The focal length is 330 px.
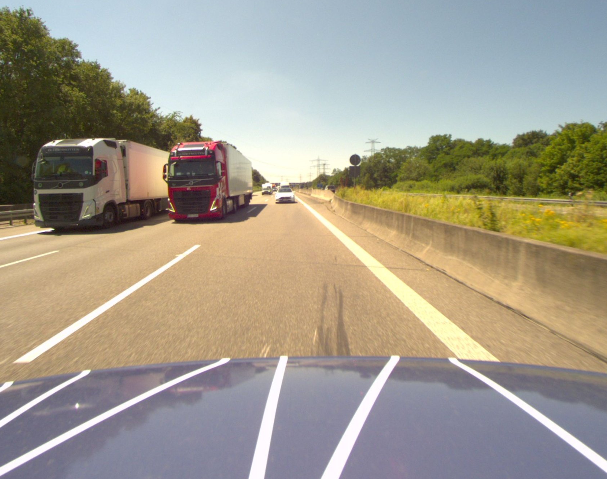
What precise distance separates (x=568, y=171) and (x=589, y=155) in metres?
2.94

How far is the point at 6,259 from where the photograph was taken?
27.1ft

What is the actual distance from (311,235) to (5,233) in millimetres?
13360

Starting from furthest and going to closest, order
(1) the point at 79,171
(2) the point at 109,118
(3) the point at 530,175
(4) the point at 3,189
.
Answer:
(3) the point at 530,175
(2) the point at 109,118
(4) the point at 3,189
(1) the point at 79,171

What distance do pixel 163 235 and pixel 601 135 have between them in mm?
56583

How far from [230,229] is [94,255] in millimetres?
5226

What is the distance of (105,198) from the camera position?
12996 millimetres

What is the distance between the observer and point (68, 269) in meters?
6.95

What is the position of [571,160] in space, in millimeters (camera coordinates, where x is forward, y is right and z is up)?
(44721, 35133, 10695)

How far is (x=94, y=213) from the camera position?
1243cm

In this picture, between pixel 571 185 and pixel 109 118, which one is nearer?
pixel 109 118

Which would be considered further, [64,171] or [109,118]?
[109,118]

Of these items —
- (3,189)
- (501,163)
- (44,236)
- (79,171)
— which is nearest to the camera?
(44,236)

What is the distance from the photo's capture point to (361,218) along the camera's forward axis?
12.1 m

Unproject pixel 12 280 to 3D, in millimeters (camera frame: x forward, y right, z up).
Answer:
(6264, -5728, -800)

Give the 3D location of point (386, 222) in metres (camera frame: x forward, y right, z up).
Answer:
(9.24, 2.22, 0.49)

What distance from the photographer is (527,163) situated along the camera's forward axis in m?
57.2

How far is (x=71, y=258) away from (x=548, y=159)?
198ft

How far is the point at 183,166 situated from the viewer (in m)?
15.9

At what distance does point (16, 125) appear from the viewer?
2192cm

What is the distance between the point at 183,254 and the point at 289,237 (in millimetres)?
3508

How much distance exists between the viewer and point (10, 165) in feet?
67.2

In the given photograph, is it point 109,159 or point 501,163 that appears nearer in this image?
point 109,159
